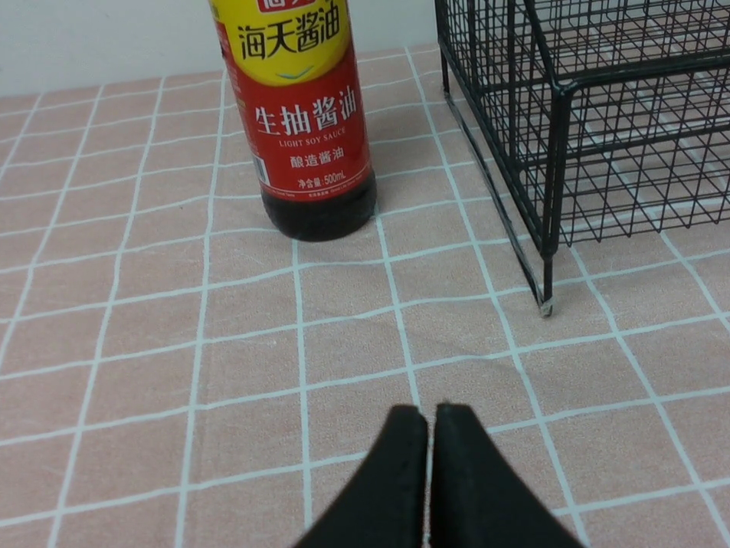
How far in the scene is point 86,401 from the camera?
12.73 inches

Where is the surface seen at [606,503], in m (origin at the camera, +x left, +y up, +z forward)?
(-0.089, -0.084, 0.249)

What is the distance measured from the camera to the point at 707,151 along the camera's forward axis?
40.1cm

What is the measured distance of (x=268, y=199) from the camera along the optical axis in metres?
0.385

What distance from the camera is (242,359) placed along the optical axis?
12.99 inches

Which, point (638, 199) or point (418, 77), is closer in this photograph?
point (638, 199)

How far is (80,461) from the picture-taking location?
0.298 meters

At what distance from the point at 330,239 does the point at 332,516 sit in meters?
0.315

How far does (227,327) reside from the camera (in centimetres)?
34.8

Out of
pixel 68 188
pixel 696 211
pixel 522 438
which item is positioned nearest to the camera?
pixel 522 438

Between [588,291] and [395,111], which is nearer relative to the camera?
[588,291]

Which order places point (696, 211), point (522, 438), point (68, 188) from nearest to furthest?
point (522, 438) → point (696, 211) → point (68, 188)

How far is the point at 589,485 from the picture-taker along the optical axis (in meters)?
0.255

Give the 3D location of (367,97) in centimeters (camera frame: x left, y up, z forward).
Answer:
(-0.2, 13.1, 51.9)

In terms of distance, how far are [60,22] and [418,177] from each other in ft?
1.083

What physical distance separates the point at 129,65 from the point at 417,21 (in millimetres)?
239

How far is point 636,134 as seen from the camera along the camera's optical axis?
41.8 cm

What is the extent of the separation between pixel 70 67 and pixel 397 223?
13.80 inches

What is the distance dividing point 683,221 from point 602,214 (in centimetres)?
4.5

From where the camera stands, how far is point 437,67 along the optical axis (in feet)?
1.776

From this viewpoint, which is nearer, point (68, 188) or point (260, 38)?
point (260, 38)

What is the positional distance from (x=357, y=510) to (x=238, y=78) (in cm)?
28.4

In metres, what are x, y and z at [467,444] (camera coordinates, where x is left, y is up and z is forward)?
(-0.015, -0.024, 0.097)
